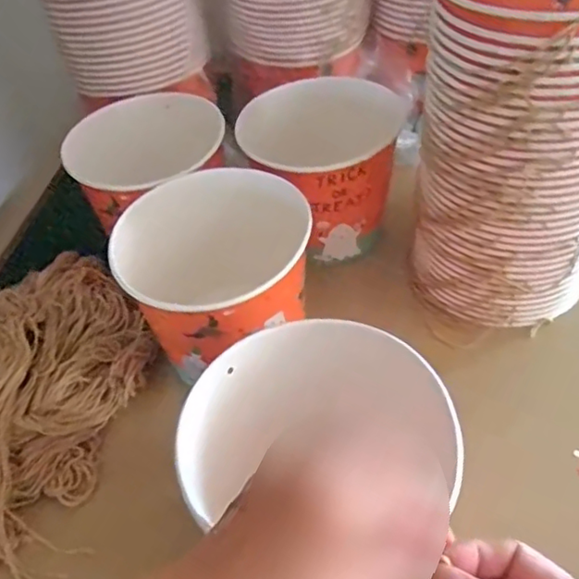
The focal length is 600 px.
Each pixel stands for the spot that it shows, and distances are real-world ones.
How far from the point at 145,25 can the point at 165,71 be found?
48 millimetres

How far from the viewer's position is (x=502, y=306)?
51.9 centimetres

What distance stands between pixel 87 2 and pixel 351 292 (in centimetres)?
38.6

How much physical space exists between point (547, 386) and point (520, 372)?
2.3 centimetres

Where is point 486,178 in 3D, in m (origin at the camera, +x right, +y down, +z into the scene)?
(0.146, -0.082, 0.444)

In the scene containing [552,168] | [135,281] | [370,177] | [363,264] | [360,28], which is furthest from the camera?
[360,28]

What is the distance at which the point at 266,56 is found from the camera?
2.166 feet

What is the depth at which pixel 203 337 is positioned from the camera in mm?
469

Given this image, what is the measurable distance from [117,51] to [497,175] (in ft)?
1.357

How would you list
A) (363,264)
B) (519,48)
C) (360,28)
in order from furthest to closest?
1. (360,28)
2. (363,264)
3. (519,48)

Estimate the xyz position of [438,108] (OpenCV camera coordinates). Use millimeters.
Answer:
(114, -138, 460)

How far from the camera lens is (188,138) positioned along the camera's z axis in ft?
2.332

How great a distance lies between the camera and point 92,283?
545mm

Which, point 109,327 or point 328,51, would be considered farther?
point 328,51

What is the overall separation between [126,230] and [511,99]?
0.301 metres

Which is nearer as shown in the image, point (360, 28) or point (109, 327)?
point (109, 327)

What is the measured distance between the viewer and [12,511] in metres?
0.449

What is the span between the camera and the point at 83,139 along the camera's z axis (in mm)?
603

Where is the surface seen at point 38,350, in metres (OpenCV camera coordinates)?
(-0.217, 0.052, 0.518)

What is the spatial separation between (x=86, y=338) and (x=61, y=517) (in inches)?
5.98

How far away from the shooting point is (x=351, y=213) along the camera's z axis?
572 mm

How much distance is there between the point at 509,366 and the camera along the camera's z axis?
20.29 inches

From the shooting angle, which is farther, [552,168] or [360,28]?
[360,28]
